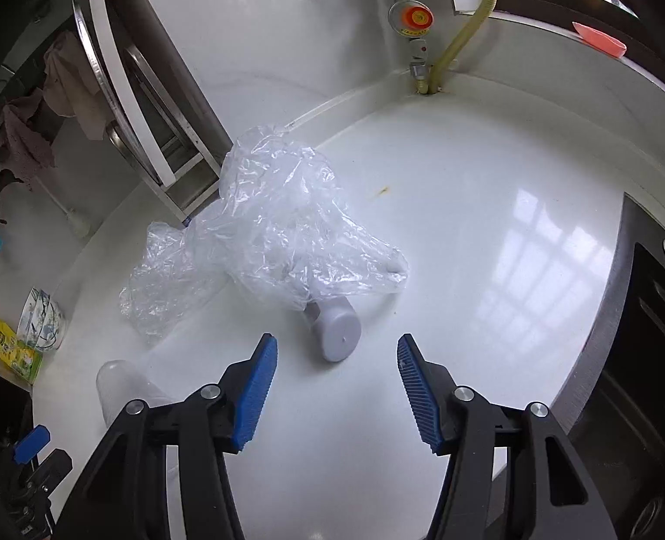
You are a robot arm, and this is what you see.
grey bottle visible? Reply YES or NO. YES
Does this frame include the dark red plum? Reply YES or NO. NO
